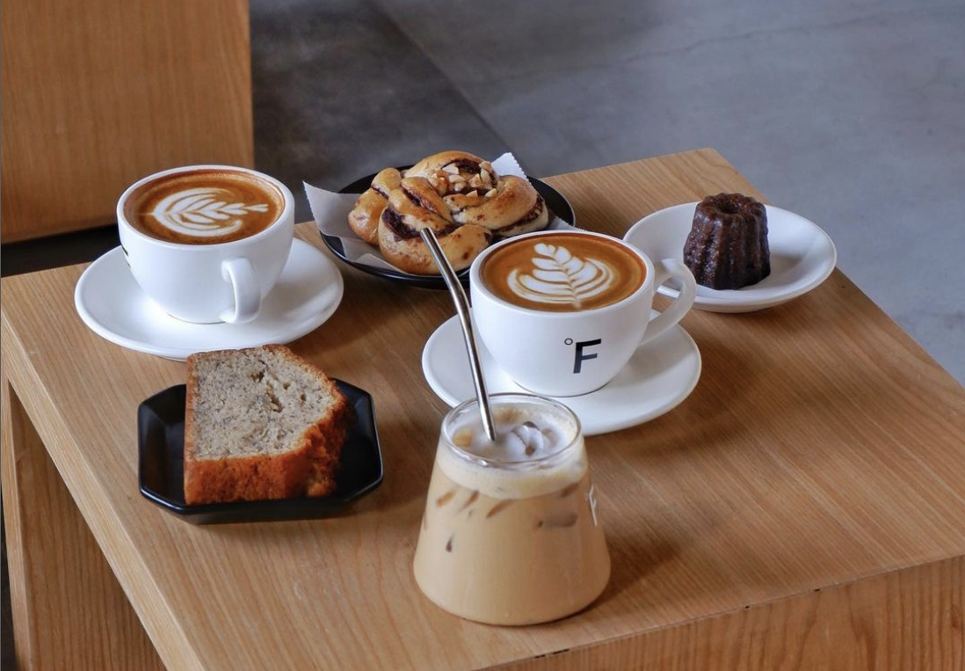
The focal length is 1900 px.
distance from the cappuccino cup at <569, 306> to the white paper liner at <362, 250>: 208 mm.
distance between the black plate at <436, 280> and the white saucer at <597, 407>: 157 mm.
breadth of the cappuccino cup at <569, 306>: 91 mm.
depth reading for the cappuccino cup at <569, 306>: 1032 mm.
width of the iced latte glass: 83 mm.
the black plate at <436, 280> end-to-end length: 157 mm.
